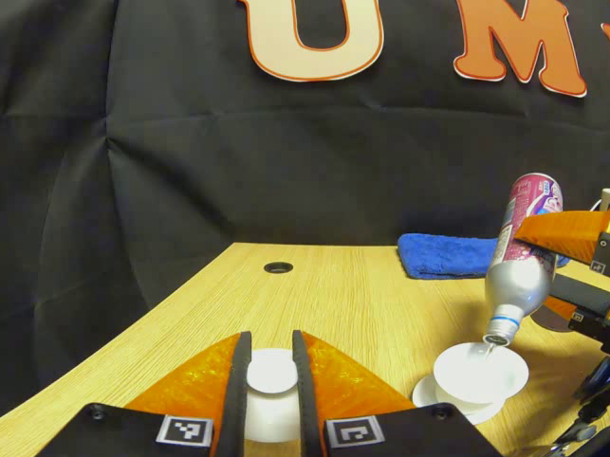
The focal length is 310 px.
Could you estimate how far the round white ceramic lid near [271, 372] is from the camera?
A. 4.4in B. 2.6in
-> A
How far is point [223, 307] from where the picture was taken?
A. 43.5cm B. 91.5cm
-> A
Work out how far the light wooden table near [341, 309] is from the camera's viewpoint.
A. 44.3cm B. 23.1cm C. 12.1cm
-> A
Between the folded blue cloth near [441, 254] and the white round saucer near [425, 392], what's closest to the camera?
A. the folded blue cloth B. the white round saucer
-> B
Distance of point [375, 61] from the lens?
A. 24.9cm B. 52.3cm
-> B
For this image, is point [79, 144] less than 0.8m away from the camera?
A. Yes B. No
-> A
